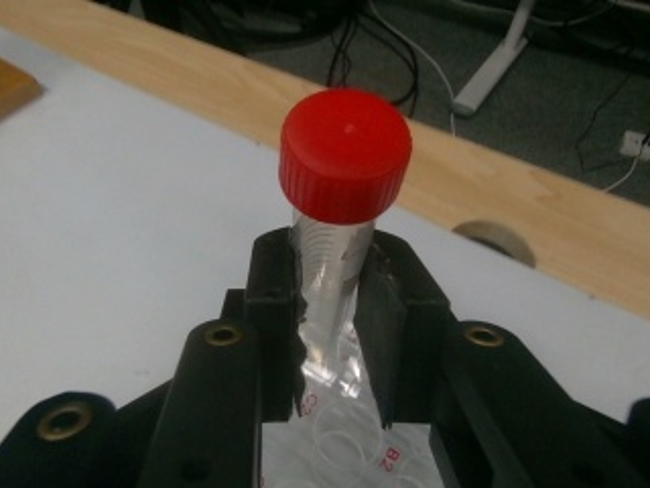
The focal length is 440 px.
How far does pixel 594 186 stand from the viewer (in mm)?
1106

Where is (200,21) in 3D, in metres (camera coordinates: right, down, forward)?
(-0.381, -0.678, 1.308)

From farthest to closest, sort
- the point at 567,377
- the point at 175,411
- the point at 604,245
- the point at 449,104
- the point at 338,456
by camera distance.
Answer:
the point at 449,104, the point at 604,245, the point at 567,377, the point at 338,456, the point at 175,411

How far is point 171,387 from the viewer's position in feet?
0.190

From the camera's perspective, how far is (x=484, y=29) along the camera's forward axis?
5.000 ft

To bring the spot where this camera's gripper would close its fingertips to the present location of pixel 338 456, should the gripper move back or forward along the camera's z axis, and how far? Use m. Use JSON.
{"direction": "forward", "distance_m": 0.059}

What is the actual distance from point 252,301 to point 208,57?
35.0 cm

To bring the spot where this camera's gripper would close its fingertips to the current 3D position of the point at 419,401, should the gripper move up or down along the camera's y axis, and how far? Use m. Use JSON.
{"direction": "down", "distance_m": 0.020}

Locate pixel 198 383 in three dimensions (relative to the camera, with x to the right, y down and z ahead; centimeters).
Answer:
(-1.7, 1.9, 5.9)

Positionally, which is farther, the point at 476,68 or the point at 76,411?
the point at 476,68

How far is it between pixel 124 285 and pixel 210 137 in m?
0.115

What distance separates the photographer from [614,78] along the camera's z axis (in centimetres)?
137.2

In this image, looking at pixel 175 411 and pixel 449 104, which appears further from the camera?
pixel 449 104

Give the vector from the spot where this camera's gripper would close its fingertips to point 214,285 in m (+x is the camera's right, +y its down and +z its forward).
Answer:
(-0.054, 0.012, 0.105)

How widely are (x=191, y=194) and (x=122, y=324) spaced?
8.6cm

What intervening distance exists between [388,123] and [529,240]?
22.8 cm

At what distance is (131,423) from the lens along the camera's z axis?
0.061 meters

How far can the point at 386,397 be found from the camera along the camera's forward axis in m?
0.082

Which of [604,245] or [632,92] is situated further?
[632,92]

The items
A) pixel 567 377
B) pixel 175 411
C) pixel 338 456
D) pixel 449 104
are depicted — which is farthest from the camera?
pixel 449 104

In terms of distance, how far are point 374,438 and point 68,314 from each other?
154 mm

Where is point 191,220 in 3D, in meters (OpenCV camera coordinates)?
(-0.075, -0.013, 0.241)

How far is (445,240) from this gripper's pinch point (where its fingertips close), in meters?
0.144

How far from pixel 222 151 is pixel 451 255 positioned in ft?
0.492

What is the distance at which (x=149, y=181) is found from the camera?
10.10 inches

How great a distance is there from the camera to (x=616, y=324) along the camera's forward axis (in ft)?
0.712

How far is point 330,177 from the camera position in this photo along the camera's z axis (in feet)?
0.210
